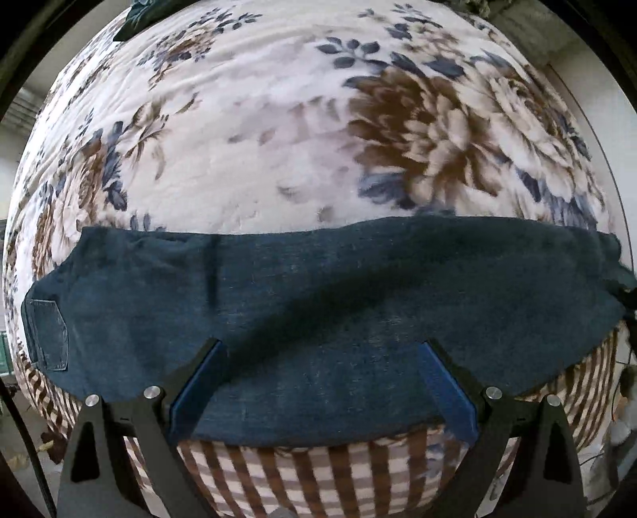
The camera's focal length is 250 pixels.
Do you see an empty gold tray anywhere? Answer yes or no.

no

